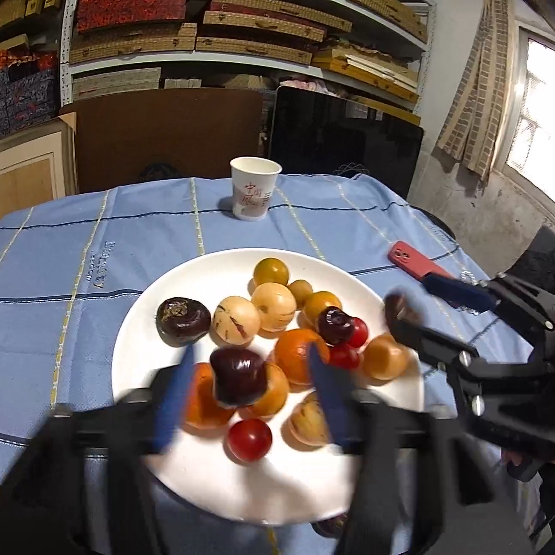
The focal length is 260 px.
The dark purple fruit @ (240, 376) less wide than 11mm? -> Nope.
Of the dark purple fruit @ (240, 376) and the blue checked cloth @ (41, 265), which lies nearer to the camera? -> The dark purple fruit.
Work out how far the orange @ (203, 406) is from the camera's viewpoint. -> ~14.9cm.
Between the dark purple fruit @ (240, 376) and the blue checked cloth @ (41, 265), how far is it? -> ~31.9cm.
